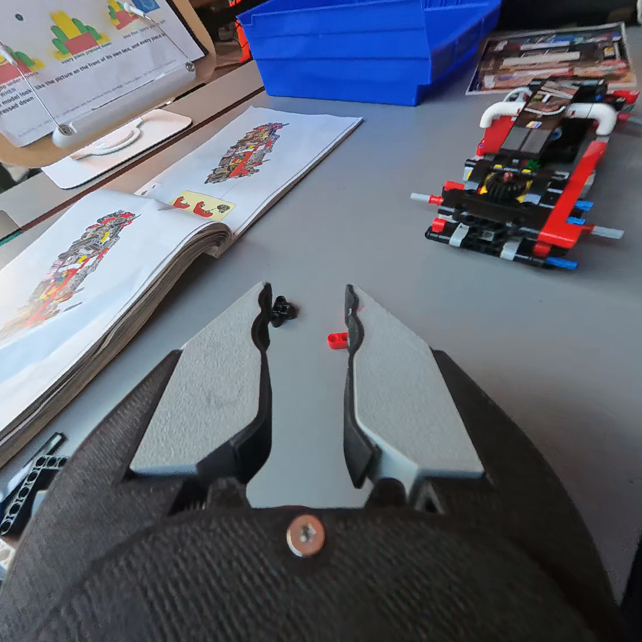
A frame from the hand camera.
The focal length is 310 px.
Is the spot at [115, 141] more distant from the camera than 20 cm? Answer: Yep
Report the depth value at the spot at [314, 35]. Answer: 39.2 cm
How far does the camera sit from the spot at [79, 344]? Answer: 21.0 cm
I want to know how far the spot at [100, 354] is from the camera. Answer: 21.8 cm
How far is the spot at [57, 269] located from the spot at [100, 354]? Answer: 12.5 cm
